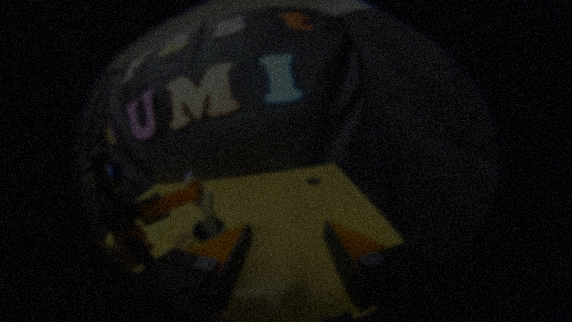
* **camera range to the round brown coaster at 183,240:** 270 mm
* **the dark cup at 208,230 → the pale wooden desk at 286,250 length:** 166 mm
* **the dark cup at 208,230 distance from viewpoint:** 219 mm
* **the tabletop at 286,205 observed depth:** 411 mm
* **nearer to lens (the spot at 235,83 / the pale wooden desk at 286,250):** the pale wooden desk at 286,250
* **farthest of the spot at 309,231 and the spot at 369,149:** the spot at 369,149
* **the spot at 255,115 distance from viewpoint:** 561 mm
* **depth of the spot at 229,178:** 644 mm
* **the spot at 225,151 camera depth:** 603 mm
